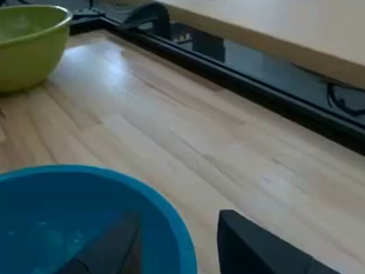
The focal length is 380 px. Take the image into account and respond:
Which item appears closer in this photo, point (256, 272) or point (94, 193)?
point (256, 272)

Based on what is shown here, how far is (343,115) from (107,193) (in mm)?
251

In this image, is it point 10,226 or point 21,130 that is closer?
point 10,226

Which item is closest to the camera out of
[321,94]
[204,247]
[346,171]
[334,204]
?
[204,247]

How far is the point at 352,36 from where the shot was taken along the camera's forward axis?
492mm

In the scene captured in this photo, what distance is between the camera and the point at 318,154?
34.7cm

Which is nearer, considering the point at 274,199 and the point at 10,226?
the point at 10,226

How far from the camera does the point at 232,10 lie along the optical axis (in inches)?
25.03

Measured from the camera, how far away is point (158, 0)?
723mm

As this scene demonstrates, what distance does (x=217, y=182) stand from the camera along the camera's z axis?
12.42 inches

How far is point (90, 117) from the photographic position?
42.0cm

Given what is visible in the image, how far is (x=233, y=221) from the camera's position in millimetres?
98

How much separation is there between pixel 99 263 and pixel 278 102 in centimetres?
36.8

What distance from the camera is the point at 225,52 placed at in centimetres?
61.1

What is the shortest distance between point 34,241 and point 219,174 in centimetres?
16.3

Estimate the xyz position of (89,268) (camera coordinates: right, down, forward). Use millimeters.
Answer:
(-17, 24, 67)

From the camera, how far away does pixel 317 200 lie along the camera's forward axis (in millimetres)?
295

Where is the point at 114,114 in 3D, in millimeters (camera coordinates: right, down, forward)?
(-77, -25, 423)

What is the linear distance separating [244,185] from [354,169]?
92mm

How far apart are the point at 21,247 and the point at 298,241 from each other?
0.588 ft

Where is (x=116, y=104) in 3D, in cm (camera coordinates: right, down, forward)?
(-7.9, -3.8, 44.7)

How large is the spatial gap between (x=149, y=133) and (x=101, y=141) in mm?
49

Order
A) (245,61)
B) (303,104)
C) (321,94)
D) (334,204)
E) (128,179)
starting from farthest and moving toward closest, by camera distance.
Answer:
(245,61)
(321,94)
(303,104)
(334,204)
(128,179)
